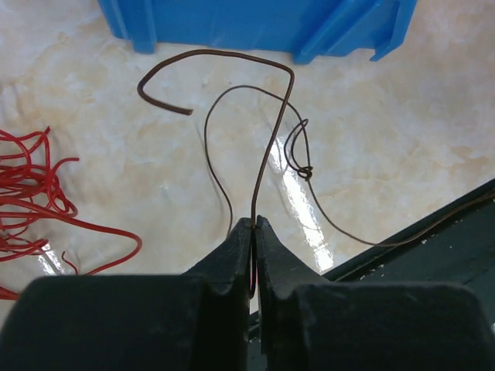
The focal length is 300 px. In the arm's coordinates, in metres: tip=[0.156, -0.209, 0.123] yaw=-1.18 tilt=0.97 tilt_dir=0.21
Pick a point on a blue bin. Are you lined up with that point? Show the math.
Blue bin: pixel (308, 28)
Going straight down, the gripper lands at: (221, 218)
Offset right in the image: about 0.057 m
Offset up in the image: about 0.144 m
Image right, in the arm's axes = (cos(yaw), sin(yaw)) = (cos(-1.18), sin(-1.18)) = (0.381, -0.925)
Image up, in the arm's axes = (-sin(yaw), cos(yaw)) = (0.925, 0.381)
Move = offset right * image right + offset up * image up = 0.057 * (0.381, -0.925) + 0.144 * (0.925, 0.381) = (0.155, 0.002) m
New position = tip + move = (0.156, -0.209) + (0.155, 0.002) = (0.311, -0.207) m
Distance to move = sqrt(0.155^2 + 0.002^2) = 0.155 m
Lined up (within 0.02 m)? 0.155 >= 0.02, so no
